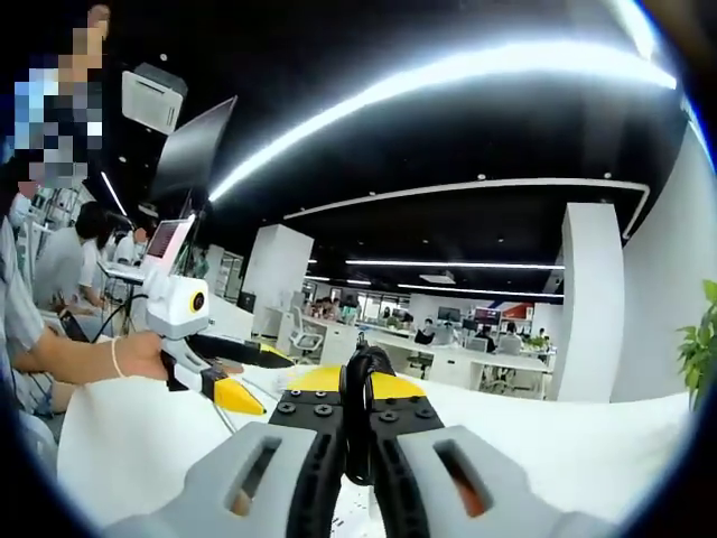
Operator: Which has the lower depth value, the spot at (546,202) or the spot at (385,93)? Use a full sentence.
Robot: Comparing the spot at (546,202) with the spot at (385,93), the nearer to the camera is the spot at (385,93).
Operator: For the spot at (323,266) and the spot at (357,103), how much farther from the camera is the first, in m? Use a full sentence.
Robot: The spot at (323,266) is more remote from the camera than the spot at (357,103) by 3.69 m.
Operator: Report the depth value at the spot at (254,240). Use m. Use a full sentence.
Robot: The spot at (254,240) sits 5.08 m from the camera.
Operator: Give me the range from the camera to the spot at (400,414). Use m. Use a full sentence.
Robot: The picture puts the spot at (400,414) at a depth of 0.07 m.
Operator: How far away from the viewer does the spot at (390,226) sit, in m? Use a full sentence.
Robot: The z-distance from the camera to the spot at (390,226) is 4.29 m.
